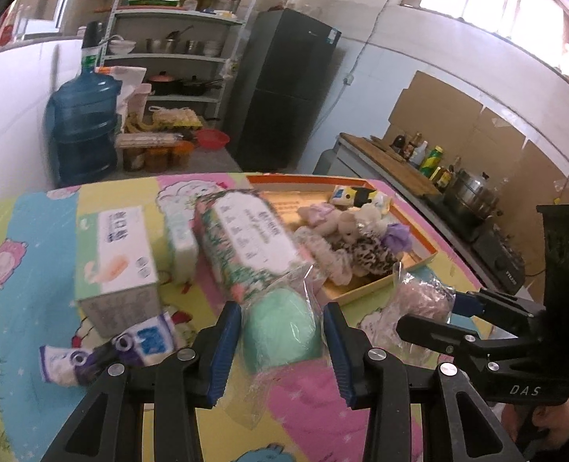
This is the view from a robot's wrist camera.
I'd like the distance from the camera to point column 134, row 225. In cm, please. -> 17.2 centimetres
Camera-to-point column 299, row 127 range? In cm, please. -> 211.4 centimetres
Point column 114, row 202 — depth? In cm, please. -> 27.2 centimetres
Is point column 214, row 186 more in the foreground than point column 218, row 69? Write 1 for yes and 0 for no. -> 1
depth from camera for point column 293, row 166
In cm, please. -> 245.7 centimetres
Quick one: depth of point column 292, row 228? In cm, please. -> 34.7 centimetres
